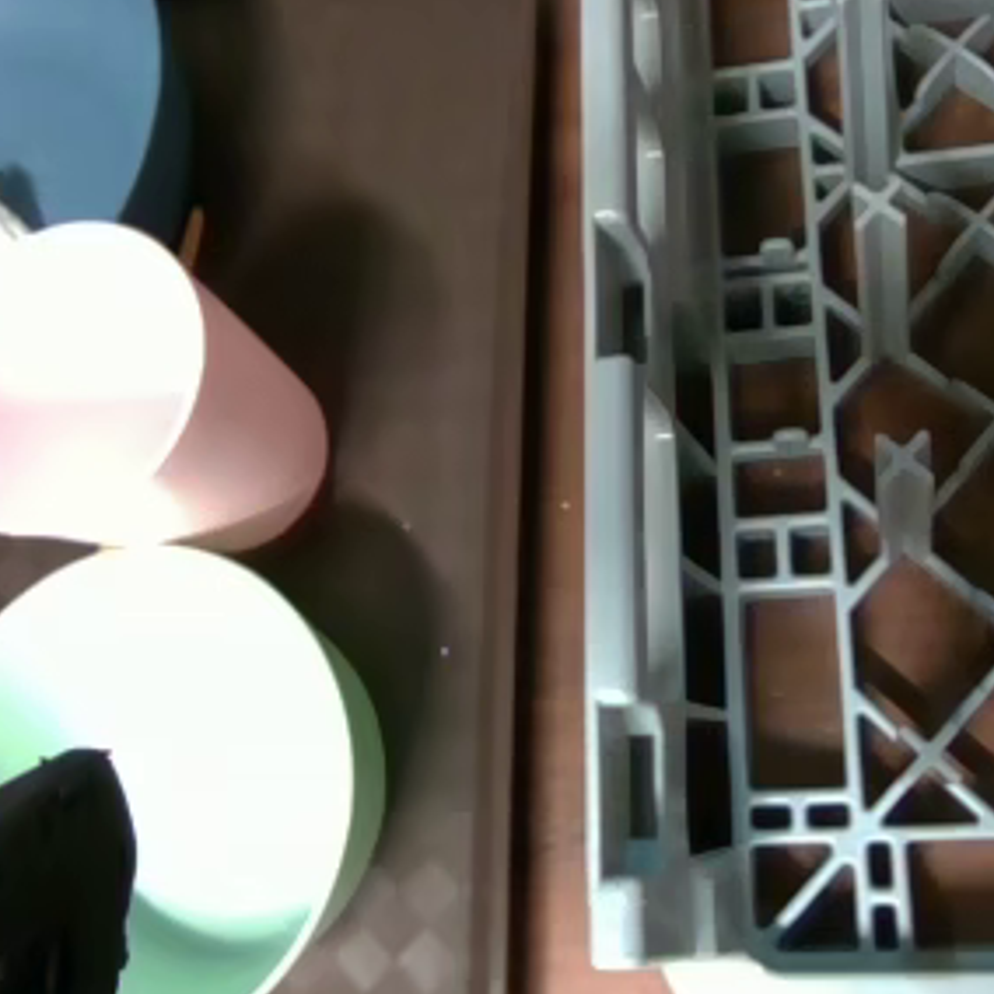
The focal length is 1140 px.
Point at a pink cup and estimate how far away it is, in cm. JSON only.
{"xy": [120, 428], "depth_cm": 29.7}
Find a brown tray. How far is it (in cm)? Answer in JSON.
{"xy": [351, 8], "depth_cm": 38.3}
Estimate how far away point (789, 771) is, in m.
0.28
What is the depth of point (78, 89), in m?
0.39
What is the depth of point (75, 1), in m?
0.38
